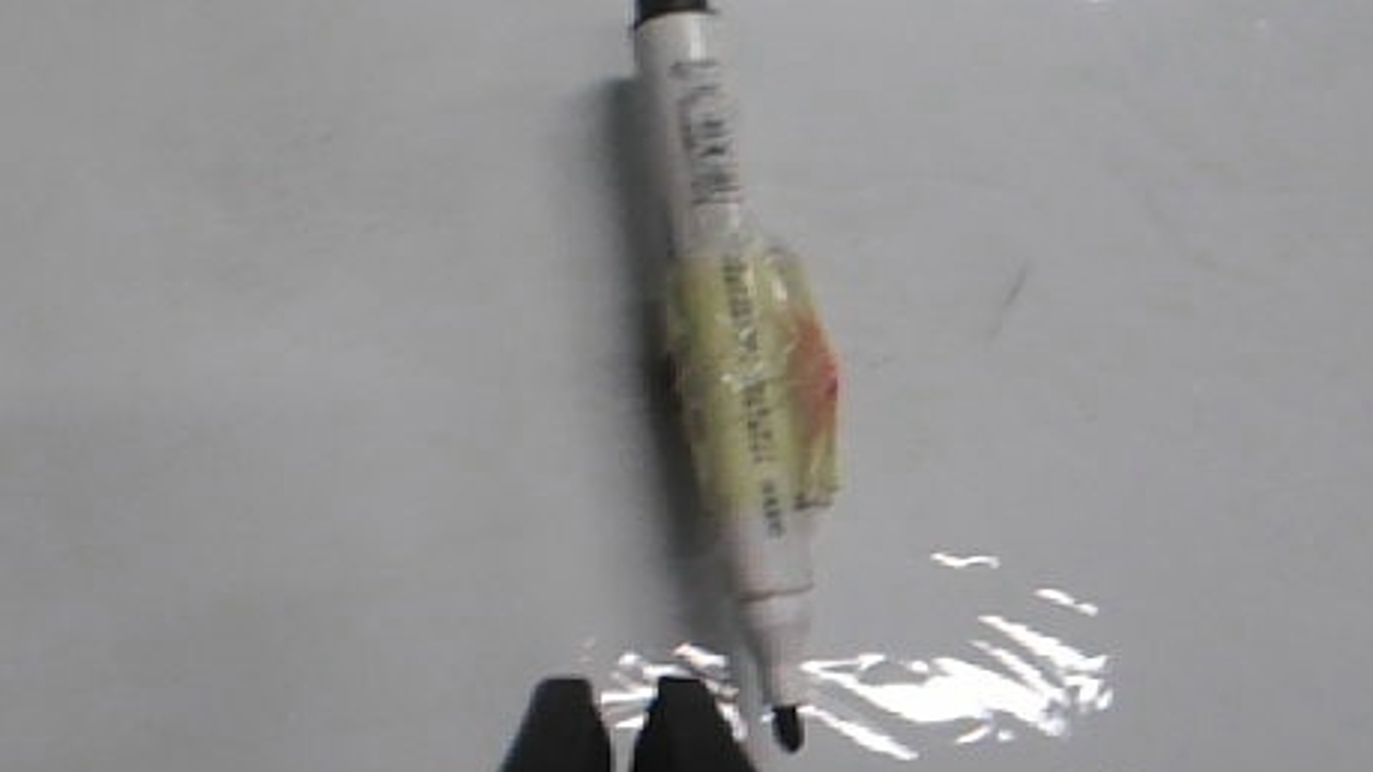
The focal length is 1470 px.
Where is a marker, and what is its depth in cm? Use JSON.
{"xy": [755, 363], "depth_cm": 23.6}
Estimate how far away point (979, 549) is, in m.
0.26
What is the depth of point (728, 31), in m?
0.27
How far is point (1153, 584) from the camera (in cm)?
26.4
